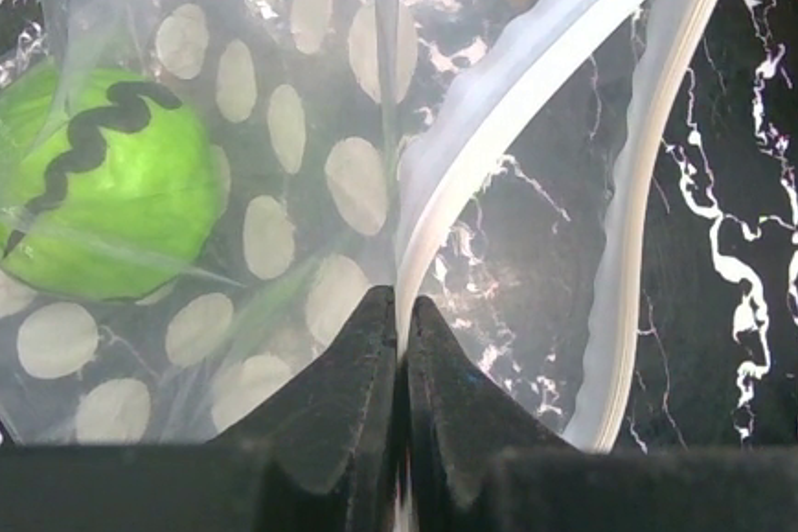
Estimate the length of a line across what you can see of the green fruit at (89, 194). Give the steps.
Actual size ≈ 7.9 cm
Opposite edges: (89, 76), (89, 299)
Size in the image = 299 - 76 = 223 px
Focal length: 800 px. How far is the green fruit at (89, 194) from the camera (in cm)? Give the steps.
Depth = focal length * actual size / size in the image = 800 * 7.9 / 223 = 28.3 cm
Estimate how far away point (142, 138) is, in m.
0.264
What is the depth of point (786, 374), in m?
0.419
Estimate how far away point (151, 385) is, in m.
0.295
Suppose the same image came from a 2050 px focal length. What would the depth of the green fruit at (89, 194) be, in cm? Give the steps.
Depth = focal length * actual size / size in the image = 2050 * 7.9 / 223 = 72.6 cm
